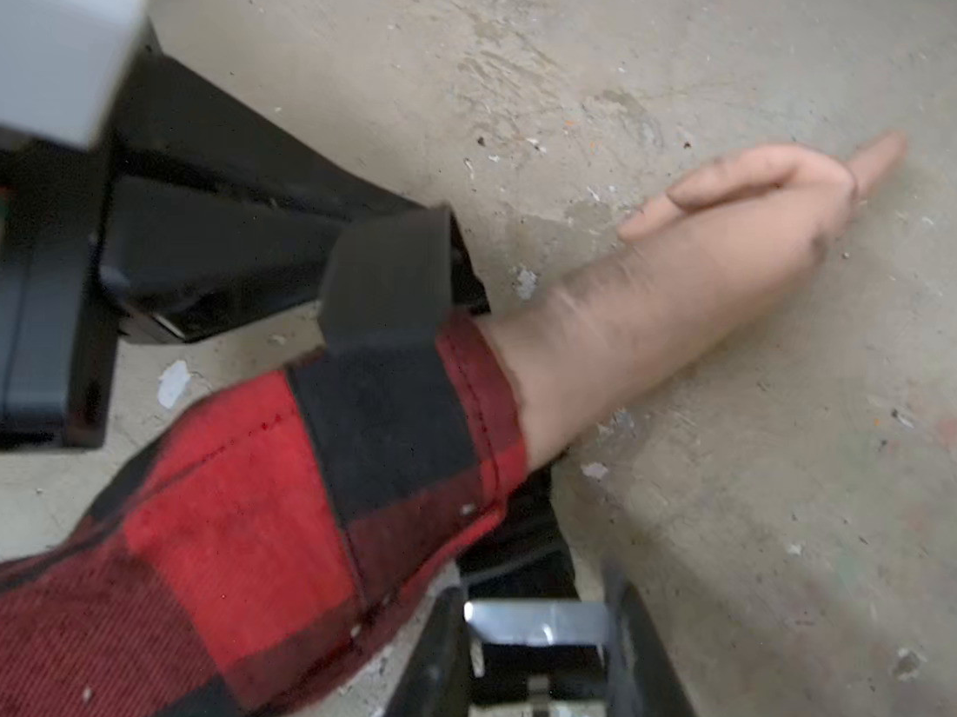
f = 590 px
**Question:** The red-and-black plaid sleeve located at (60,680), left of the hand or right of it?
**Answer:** left

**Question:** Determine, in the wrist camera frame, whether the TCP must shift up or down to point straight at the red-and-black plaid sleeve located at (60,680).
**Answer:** down

